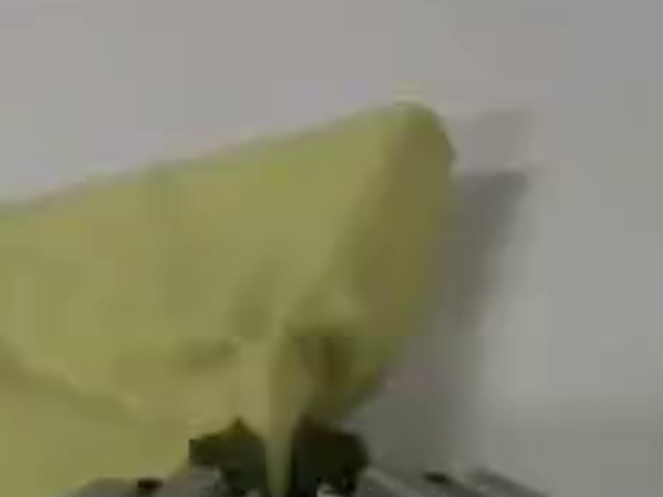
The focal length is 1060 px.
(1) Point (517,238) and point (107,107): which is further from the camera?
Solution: Point (107,107)
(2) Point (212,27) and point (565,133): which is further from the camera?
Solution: Point (212,27)
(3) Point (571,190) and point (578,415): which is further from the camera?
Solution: Point (571,190)
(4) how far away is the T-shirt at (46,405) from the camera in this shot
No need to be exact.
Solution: Approx. 287 mm
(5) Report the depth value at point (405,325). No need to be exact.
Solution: Approx. 252 mm
